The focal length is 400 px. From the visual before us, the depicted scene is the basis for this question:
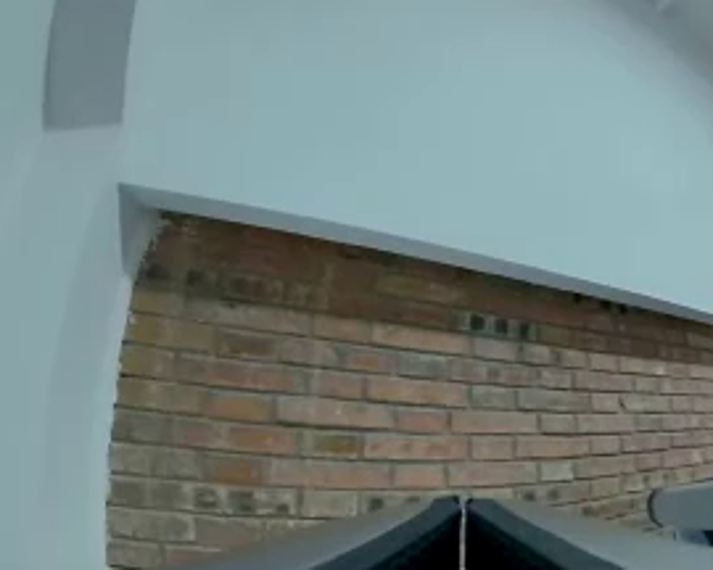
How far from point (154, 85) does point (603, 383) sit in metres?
1.280

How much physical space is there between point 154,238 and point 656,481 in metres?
1.464

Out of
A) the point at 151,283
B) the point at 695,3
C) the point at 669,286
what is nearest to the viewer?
the point at 151,283

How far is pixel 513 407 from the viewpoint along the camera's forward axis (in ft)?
2.862

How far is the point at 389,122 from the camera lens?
83.5 centimetres

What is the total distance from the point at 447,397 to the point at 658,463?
75.8 centimetres

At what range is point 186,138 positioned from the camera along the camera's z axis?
2.385ft

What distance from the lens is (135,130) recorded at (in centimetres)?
70.7

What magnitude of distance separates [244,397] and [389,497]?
35.4cm

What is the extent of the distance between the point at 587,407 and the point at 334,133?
923 mm

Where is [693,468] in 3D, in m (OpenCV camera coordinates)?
(1.080, 0.614, 0.927)

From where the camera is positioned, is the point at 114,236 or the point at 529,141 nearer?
the point at 114,236

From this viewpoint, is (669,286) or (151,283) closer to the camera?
(151,283)

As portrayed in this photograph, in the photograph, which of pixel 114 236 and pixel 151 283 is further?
pixel 151 283

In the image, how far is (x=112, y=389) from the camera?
71.9 cm

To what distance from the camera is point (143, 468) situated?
694 millimetres

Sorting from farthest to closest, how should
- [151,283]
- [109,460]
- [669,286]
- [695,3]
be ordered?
[695,3] > [669,286] > [151,283] > [109,460]

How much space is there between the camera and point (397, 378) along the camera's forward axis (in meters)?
0.840

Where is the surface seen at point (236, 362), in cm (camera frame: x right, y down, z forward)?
(-23.7, 14.8, 78.6)

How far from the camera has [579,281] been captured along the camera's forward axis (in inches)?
33.46

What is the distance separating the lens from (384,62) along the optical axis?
2.891 feet

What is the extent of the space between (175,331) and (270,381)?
0.683 feet

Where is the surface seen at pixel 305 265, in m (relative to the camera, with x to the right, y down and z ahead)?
(-0.110, -0.042, 0.872)
